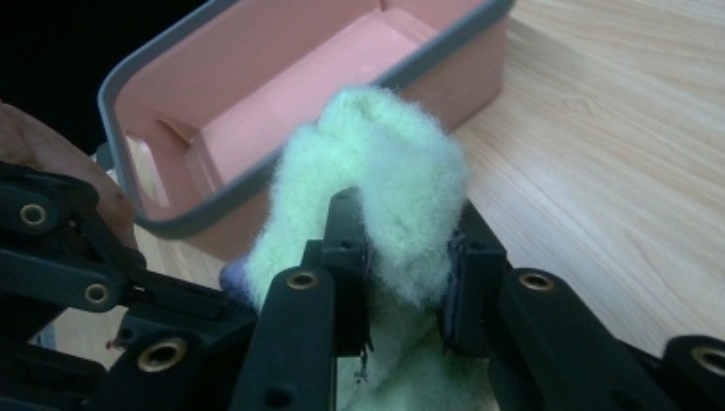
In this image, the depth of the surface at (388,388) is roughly 8.0 centimeters.
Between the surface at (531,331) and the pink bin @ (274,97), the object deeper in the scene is the pink bin @ (274,97).
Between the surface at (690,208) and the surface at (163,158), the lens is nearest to the surface at (690,208).
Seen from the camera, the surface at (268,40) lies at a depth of 34.6 centimeters.
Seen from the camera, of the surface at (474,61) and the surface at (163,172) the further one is the surface at (163,172).
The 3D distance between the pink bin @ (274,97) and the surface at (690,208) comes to 31.5 centimeters.
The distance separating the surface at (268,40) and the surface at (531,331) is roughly 35.0 centimeters.
